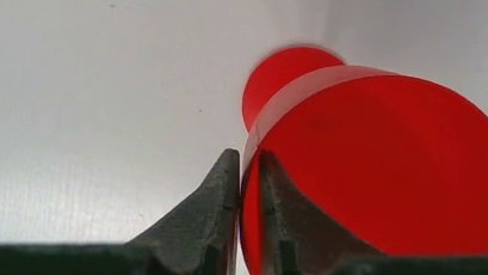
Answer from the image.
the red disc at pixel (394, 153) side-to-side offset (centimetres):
right 4.7
